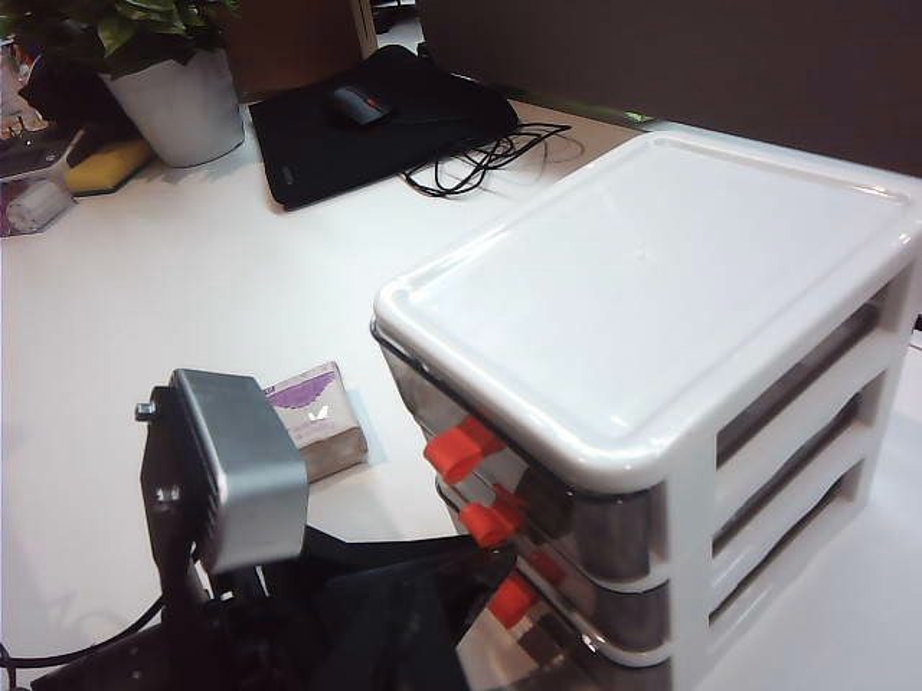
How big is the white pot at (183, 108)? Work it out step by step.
Physical size ≈ 13.3 cm
Edges: (163, 63), (190, 164)
Size in the image = sqrt((190 - 163)^2 + (164 - 63)^2) = 105 px
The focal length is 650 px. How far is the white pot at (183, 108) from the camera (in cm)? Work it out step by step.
Depth = focal length * physical size / size in the image = 650 * 13.3 / 105 = 82.3 cm
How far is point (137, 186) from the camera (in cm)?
85.3
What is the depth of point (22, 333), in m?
0.615
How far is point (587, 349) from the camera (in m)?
0.201
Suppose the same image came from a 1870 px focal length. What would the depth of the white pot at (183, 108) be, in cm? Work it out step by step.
Depth = focal length * physical size / size in the image = 1870 * 13.3 / 105 = 236.9 cm
